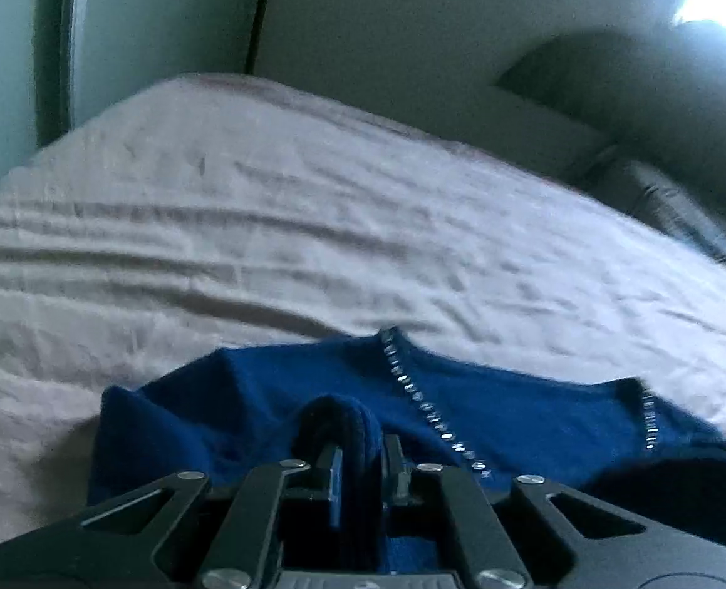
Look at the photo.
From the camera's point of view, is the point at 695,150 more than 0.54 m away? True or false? True.
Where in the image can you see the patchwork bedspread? There isn't a patchwork bedspread in this view.
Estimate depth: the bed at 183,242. 0.27 m.
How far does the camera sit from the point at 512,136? 1.29 m.
